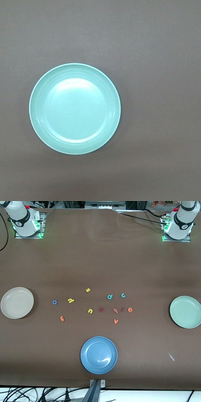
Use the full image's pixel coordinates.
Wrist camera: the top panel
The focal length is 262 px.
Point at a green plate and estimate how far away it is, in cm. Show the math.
Pixel: (74, 108)
Opposite edges: (70, 63), (79, 154)
Size in the image = √((79 − 70)² + (154 − 63)²) = 91 px
Physical size ≈ 19.8 cm
Depth = focal length × physical size / size in the image = 262 × 19.8 / 91 = 57.0 cm
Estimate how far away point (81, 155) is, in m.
0.600
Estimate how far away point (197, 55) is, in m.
0.576
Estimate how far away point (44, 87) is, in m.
0.567
